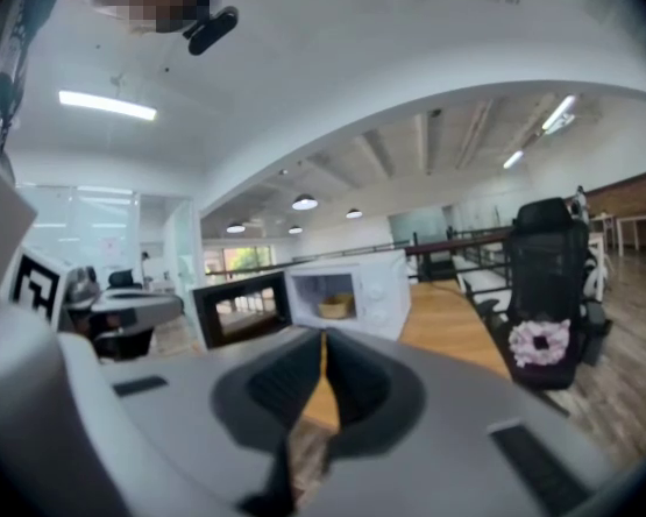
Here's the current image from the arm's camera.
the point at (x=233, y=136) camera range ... 2.21 m
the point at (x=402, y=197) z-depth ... 5.08 m
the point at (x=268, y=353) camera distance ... 0.08 m
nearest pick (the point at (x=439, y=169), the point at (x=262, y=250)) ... The point at (x=439, y=169)
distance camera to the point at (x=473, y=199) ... 4.05 m
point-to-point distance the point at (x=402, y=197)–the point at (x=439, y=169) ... 1.51 m
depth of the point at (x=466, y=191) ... 4.12 m
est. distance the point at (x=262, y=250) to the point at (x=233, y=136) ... 4.45 m
